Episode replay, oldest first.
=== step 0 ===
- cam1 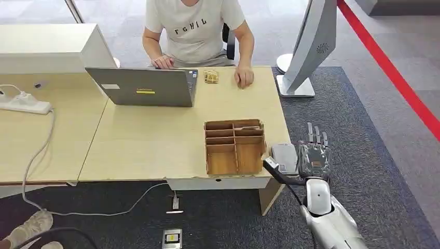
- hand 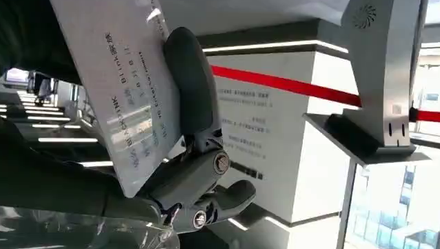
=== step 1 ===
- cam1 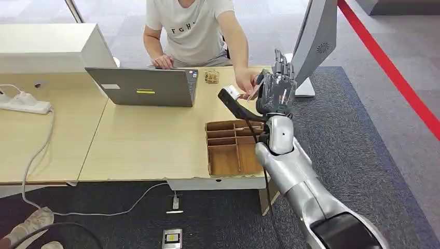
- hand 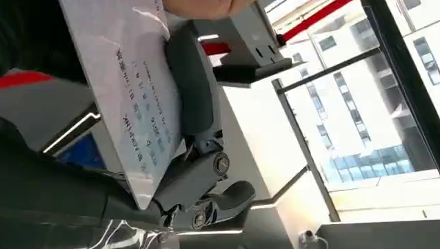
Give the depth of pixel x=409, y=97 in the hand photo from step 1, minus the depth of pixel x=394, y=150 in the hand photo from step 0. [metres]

1.95 m.

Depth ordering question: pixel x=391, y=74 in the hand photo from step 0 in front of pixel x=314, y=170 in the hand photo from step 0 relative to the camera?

Yes.

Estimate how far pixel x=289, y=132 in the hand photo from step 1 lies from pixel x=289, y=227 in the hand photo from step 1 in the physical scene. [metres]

About 1.23 m.

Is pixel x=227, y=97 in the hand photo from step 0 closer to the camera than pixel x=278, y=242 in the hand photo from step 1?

No.

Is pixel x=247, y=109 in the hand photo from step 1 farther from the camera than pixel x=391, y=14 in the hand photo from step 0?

Yes.

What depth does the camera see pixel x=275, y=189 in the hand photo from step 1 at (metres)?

About 3.42 m.

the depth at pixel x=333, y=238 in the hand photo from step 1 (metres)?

About 3.68 m.

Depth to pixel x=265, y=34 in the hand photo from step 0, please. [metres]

About 3.67 m.

